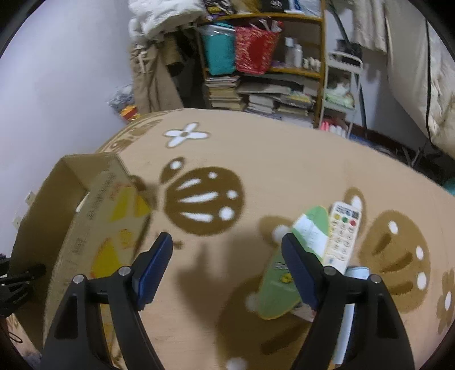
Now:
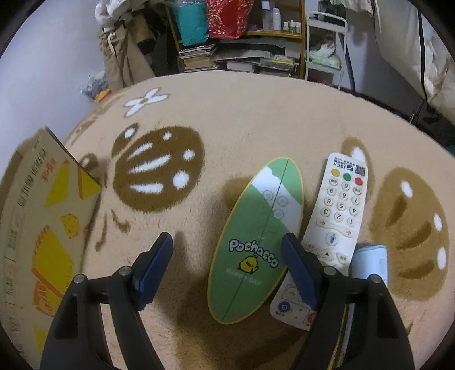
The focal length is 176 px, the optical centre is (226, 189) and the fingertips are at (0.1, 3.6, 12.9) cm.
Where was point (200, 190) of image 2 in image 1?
[242, 223]
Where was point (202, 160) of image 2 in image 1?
[243, 200]
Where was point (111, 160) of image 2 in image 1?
[159, 186]
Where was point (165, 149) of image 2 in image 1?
[212, 186]
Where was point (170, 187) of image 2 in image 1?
[218, 218]
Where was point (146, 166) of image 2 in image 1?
[195, 198]
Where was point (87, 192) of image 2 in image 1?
[140, 212]
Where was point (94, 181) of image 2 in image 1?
[147, 203]
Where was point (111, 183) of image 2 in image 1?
[161, 207]
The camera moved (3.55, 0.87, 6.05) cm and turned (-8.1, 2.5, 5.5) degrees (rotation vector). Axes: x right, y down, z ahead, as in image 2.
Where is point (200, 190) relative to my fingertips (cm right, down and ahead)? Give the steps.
In image 1: (242, 223)
Lens distortion: small
Corrected for the turn = (242, 223) rotated by (8.1, -2.5, -5.5) degrees = (236, 196)
Parallax in x = 236 - 200 = 36 px
Pixels from centre = 236 - 226 = 10 px
Depth = (focal length * move right - pixels from centre * move ahead) / parallax = (176 * 3.55 - 10 * 6.05) / 36 = (624.8 - 60.5) / 36 = 564.3 / 36 = 15.7 cm
Right of the camera = (x - centre x) * depth / focal length = (200 - 226) * 15.7 / 176 = -2.3 cm
Down from the camera = (y - centre y) * depth / focal length = (190 - 189) * 15.7 / 176 = 0.1 cm
Offset = (right, down, depth) - fingertips = (-2.3, 0.1, 15.7) - (0.1, 3.6, 12.9) = (-2.4, -3.5, 2.8) cm
Would closing now pinch that exact spot? no
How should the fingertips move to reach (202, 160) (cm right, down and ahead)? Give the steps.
In image 1: (243, 200)
Lens distortion: small
Corrected for the turn = (243, 200) rotated by (8.1, -2.5, -5.5) degrees = (235, 174)
Parallax in x = 235 - 202 = 33 px
Pixels from centre = 235 - 226 = 9 px
Depth = (focal length * move right - pixels from centre * move ahead) / parallax = (176 * 3.55 - 9 * 6.05) / 33 = (624.8 - 54.45) / 33 = 570.35 / 33 = 17.3 cm
Right of the camera = (x - centre x) * depth / focal length = (202 - 226) * 17.3 / 176 = -2.4 cm
Down from the camera = (y - centre y) * depth / focal length = (160 - 189) * 17.3 / 176 = -2.9 cm
Offset = (right, down, depth) - fingertips = (-2.4, -2.9, 17.3) - (0.1, 3.6, 12.9) = (-2.5, -6.5, 4.4) cm
Would closing now pinch that exact spot? no
